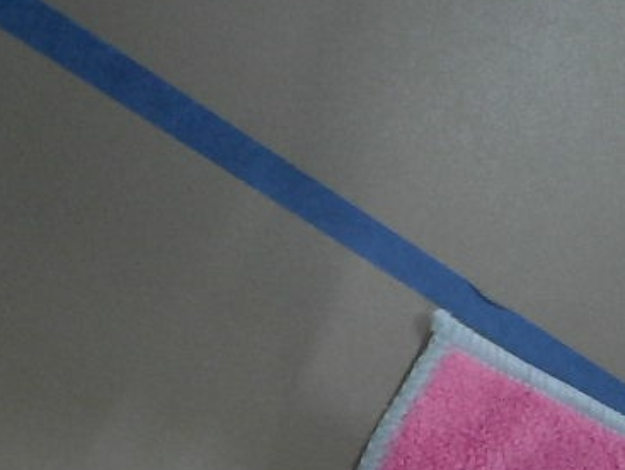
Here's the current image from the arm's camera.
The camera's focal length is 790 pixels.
How far does the camera sit from the spot at [138, 450]?
0.188 metres.

How far does the camera sit from the spot at [450, 329]?
0.210 metres.

How far does the camera sit from the spot at [229, 332]?
0.194 metres.

How far does the camera sit from the spot at [554, 96]?
0.223 metres.

How far does the camera sit from the spot at [188, 188]?
0.192 metres.

How far does the camera sit from the spot at [498, 46]?
0.217 metres.

Distance of the spot at [460, 257] from the lens?
0.214 metres.

